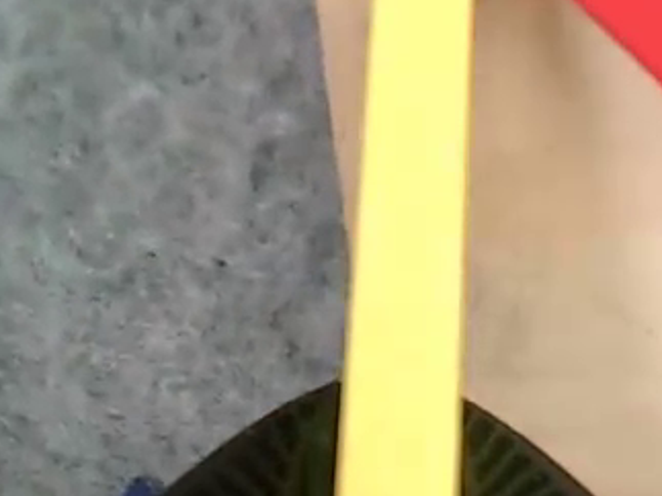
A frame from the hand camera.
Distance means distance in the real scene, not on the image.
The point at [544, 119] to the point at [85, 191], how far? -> 66 mm
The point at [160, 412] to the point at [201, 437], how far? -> 8 mm
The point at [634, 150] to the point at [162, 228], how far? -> 67 mm
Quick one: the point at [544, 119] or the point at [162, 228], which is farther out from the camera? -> The point at [162, 228]
